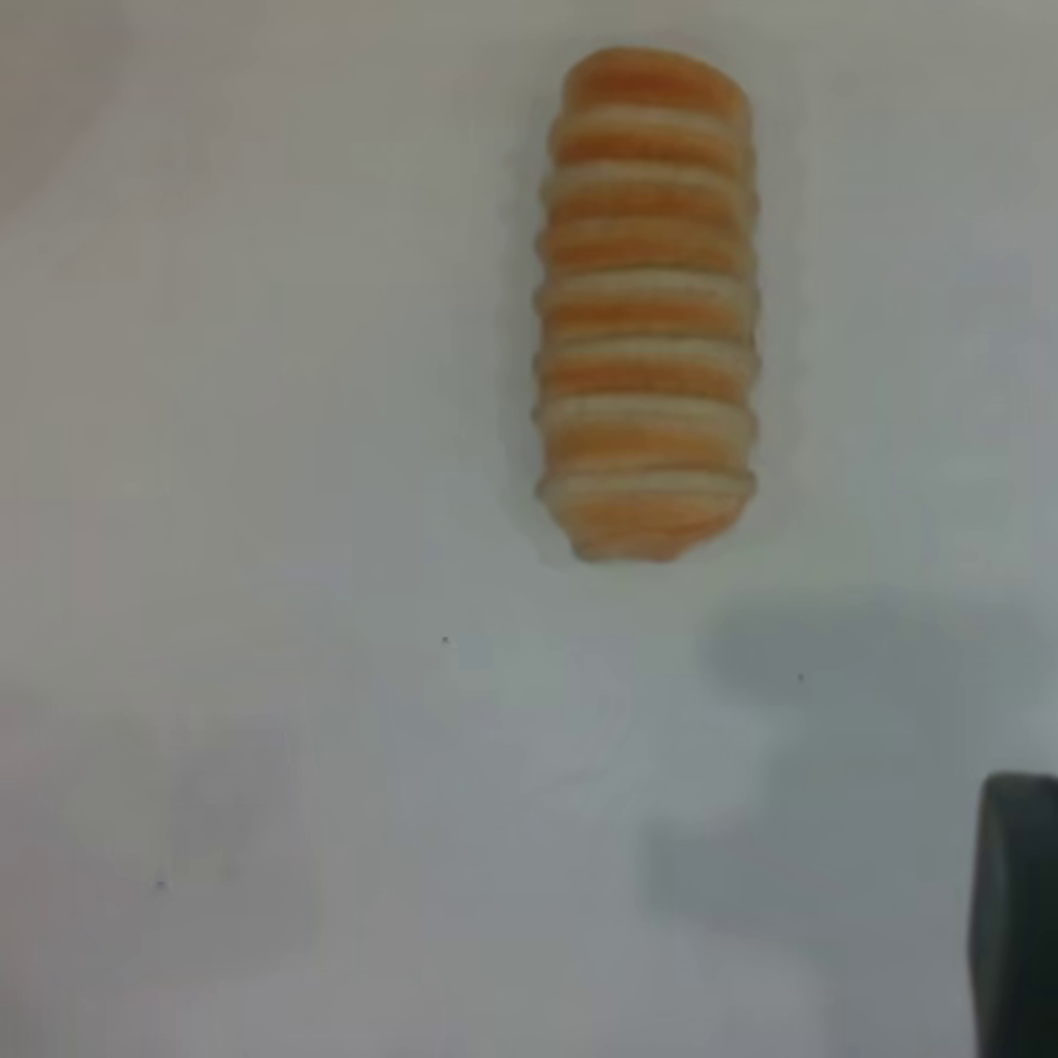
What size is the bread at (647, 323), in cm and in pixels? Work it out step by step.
True size ~ 14.6 cm
Opposite edges: (643, 562), (653, 48)
Apparent size = sqrt((653 - 643)**2 + (562 - 48)**2) = 514 px
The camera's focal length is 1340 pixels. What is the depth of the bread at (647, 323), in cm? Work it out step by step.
Depth = focal length * true size / apparent size = 1340 * 14.6 / 514 = 38.1 cm
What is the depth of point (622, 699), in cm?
39.5
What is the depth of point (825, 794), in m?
0.40
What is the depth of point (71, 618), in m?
0.39
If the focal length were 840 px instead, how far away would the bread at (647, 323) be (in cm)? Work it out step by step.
Depth = focal length * true size / apparent size = 840 * 14.6 / 514 = 23.9 cm
